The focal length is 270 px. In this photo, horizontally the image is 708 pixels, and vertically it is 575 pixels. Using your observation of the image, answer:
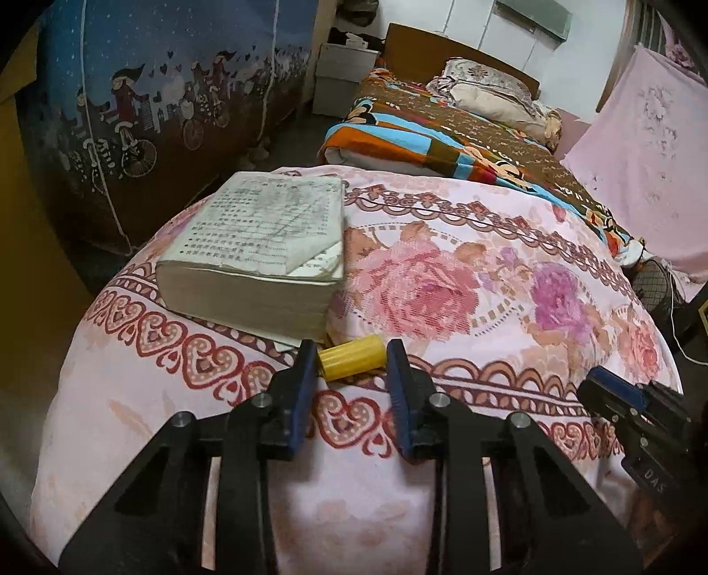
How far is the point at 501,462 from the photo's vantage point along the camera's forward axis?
0.058m

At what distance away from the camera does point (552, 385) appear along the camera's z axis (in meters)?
0.117

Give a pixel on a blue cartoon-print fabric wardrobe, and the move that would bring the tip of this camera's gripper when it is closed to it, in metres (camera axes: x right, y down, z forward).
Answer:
(155, 88), offset (-0.419, -0.453, 0.226)

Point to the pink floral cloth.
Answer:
(464, 247)

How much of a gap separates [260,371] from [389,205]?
0.565 ft

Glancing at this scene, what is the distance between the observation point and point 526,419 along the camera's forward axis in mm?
63

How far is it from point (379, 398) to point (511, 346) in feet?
0.272

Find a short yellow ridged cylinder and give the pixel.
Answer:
(351, 362)

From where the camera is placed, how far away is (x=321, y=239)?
0.432 feet

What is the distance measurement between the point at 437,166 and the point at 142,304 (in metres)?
0.535

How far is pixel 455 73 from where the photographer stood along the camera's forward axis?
1.445 metres

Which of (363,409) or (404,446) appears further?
(363,409)

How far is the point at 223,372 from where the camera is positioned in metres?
0.104

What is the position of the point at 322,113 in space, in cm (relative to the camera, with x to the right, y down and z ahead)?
(-20.2, -128.1, 177.9)

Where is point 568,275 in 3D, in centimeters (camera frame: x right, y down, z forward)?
(19.7, -0.6, 18.6)

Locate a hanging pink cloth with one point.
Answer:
[642, 154]

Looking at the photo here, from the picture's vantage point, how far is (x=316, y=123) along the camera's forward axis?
1639 mm

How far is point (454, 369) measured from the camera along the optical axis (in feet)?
0.393

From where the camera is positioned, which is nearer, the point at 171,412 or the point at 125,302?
the point at 171,412

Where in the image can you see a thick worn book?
(261, 256)

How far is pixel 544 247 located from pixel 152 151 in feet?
2.353

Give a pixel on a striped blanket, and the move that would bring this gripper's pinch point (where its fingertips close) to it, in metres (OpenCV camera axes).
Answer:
(464,132), offset (0.478, -0.652, 0.802)

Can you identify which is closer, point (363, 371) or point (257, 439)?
point (257, 439)
